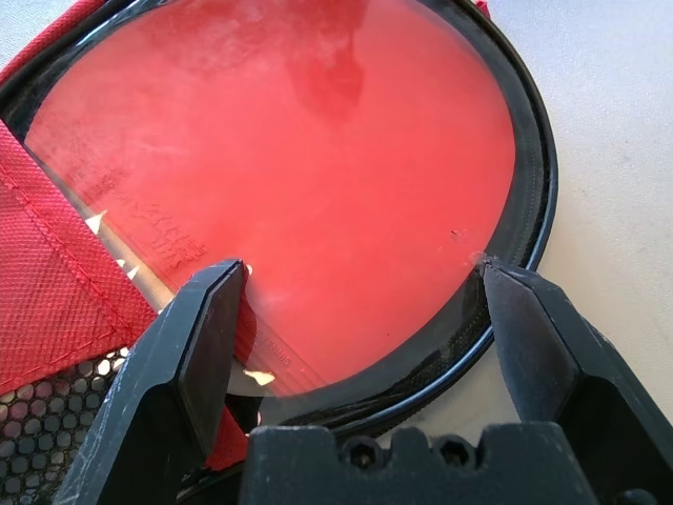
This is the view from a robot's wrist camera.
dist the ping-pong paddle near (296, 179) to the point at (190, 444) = 8.0 cm.
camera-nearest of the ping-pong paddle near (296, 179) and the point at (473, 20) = The ping-pong paddle near (296, 179).
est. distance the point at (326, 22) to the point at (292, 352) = 12.2 cm.
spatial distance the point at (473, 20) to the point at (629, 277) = 10.6 cm.
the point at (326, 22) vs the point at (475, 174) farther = The point at (326, 22).
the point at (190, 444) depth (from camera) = 7.8 cm.
